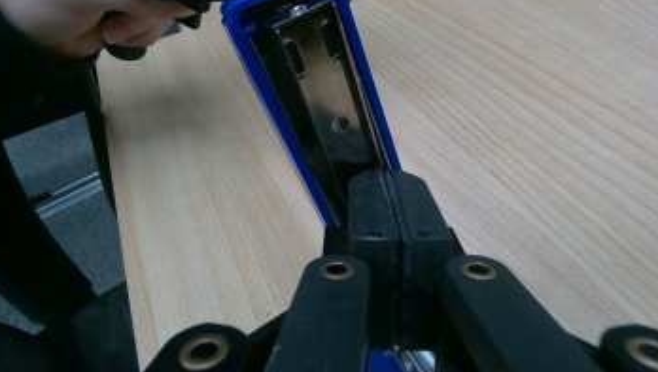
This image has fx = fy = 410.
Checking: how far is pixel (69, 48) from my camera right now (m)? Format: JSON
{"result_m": 0.227}
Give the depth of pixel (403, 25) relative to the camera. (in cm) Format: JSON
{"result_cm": 30.4}
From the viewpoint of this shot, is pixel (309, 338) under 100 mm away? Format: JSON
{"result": true}
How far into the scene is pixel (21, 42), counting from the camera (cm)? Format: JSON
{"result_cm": 21.2}
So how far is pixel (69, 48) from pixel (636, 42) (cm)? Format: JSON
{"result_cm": 32.6}
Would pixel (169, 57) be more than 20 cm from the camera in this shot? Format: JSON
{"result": true}
